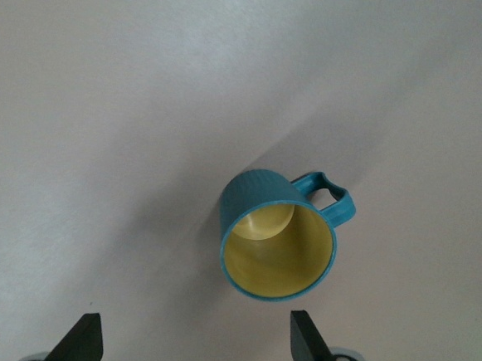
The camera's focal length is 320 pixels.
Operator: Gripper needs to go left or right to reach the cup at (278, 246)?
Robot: Right.
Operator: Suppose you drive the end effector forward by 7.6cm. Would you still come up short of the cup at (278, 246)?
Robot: Yes.
